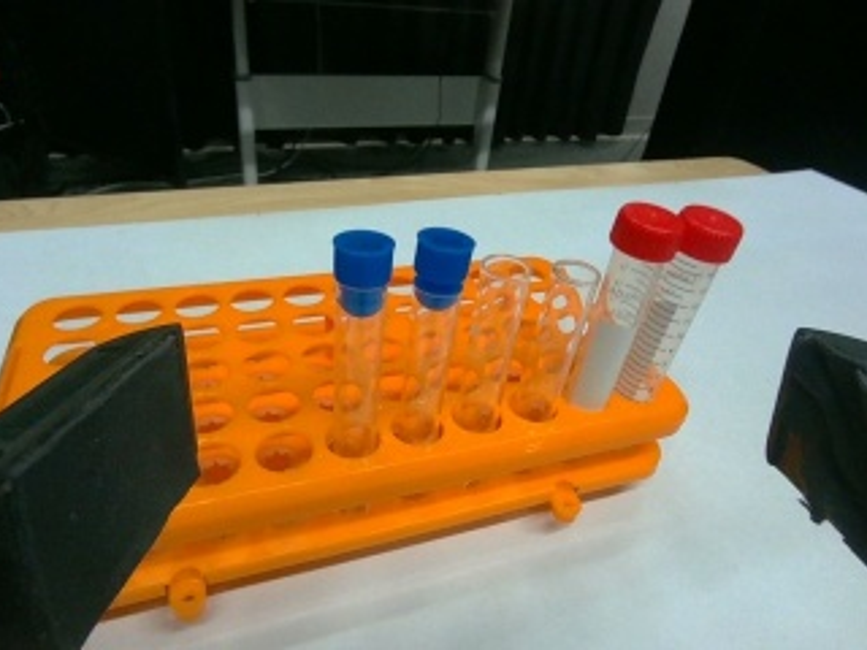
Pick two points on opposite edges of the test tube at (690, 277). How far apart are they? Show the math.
Physical size ≈ 7.4 cm
Opposite edges: (645, 398), (717, 208)
Size in pixels = √((717 − 645)² + (398 − 208)²) = 203 px
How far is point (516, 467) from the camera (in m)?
0.208
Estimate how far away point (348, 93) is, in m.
1.721
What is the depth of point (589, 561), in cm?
22.2
